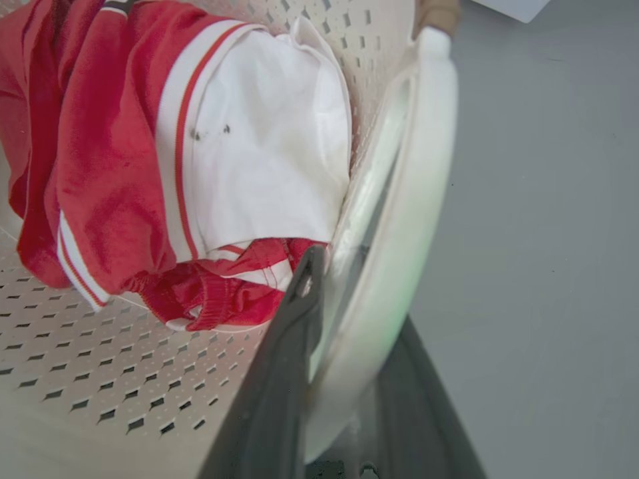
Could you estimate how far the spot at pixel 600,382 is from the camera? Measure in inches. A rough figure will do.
15 inches.
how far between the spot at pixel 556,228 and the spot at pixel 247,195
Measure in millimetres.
410 millimetres.
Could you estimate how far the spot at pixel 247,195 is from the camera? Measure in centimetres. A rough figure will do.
18 centimetres.
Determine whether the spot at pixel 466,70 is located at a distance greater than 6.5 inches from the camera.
Yes.
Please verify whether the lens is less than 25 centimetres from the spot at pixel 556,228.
No.
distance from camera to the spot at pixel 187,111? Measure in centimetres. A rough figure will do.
17 centimetres.
